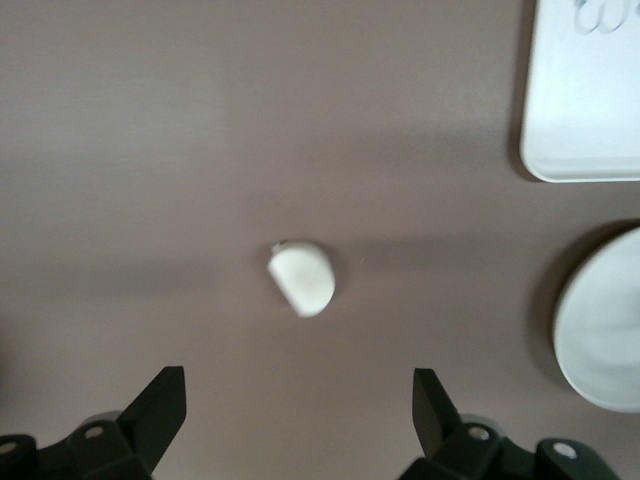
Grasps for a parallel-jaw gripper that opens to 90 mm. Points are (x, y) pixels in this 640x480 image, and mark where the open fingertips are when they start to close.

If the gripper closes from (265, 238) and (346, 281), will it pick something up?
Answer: Yes

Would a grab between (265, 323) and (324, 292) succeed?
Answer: No

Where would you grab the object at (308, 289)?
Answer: [[276, 287], [336, 250]]

